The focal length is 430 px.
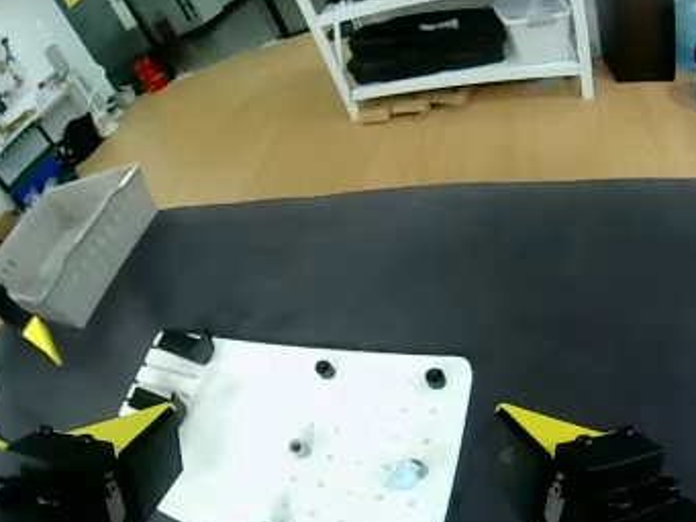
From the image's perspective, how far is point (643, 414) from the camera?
203 mm

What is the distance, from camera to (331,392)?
0.967 ft

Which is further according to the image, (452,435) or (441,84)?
(441,84)

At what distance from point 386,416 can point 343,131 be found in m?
1.943

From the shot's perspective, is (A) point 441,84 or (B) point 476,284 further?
(A) point 441,84

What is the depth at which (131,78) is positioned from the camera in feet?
13.659

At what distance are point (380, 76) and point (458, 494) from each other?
6.567 ft

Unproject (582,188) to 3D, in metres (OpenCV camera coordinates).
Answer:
(0.205, -0.064, 0.335)

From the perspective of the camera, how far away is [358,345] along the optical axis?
0.318m

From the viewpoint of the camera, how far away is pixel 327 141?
2053 millimetres

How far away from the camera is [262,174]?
2.083 meters

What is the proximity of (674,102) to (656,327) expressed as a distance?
1.800 m

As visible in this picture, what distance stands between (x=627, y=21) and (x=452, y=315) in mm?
1887

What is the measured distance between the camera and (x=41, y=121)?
3.473 meters

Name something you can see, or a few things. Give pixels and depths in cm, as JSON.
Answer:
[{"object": "board", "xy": [341, 490], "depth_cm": 24.3}]

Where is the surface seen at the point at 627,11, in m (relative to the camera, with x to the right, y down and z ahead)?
(1.189, -1.071, 1.327)

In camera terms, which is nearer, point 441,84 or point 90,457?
point 90,457

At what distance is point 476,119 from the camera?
175.0cm
